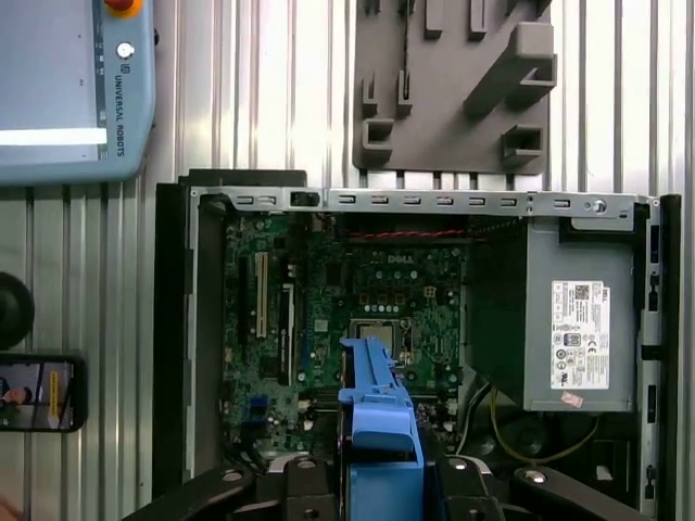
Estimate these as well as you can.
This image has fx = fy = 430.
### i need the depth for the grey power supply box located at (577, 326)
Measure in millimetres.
306

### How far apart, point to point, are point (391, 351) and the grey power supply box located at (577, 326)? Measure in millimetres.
185

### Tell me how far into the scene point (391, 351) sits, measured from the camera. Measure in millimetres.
440

